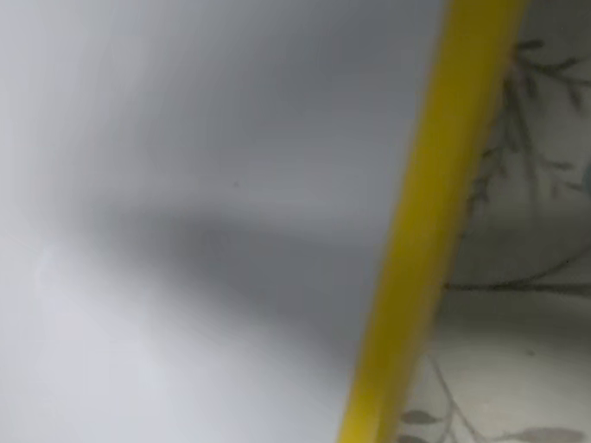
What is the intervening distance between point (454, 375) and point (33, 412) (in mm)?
137

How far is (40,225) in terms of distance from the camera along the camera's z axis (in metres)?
0.165

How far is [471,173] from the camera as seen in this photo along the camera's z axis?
131mm

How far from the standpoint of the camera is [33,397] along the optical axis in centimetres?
18.9

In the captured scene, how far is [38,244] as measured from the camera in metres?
0.168

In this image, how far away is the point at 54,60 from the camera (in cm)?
14.4

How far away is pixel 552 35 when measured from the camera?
12.5 centimetres

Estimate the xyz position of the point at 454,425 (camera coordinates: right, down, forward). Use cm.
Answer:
(3.2, 4.2, 14.6)

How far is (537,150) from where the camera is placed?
12.9cm

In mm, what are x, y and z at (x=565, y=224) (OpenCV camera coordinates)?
(45, 1, 130)

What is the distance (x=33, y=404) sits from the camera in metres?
0.191

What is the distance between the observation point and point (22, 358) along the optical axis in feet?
0.621

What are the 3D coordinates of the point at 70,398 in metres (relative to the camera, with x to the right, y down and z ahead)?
(-0.071, 0.054, 0.176)
